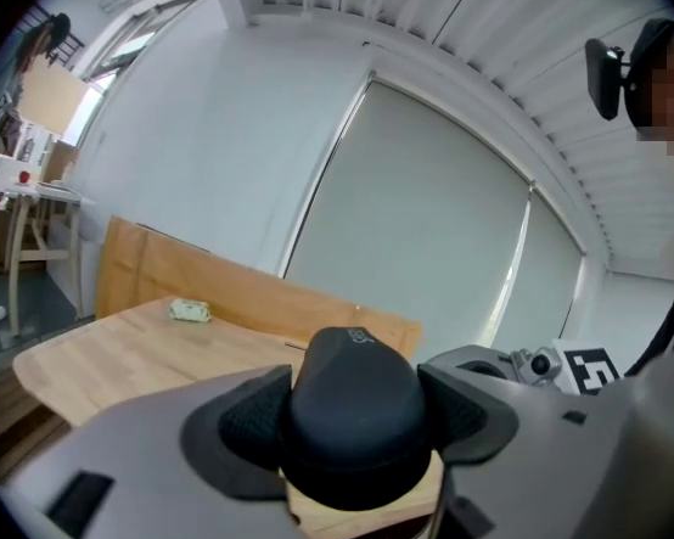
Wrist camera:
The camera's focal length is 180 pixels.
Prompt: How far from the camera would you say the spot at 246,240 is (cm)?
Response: 82.9 cm

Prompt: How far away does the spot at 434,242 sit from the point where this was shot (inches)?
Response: 44.3 in

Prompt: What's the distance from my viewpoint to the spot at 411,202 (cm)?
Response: 109.7 cm

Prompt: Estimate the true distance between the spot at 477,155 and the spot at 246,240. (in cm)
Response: 174.7 cm

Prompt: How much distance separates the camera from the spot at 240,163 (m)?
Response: 0.806 m

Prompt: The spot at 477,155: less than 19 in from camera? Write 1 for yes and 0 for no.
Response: 0

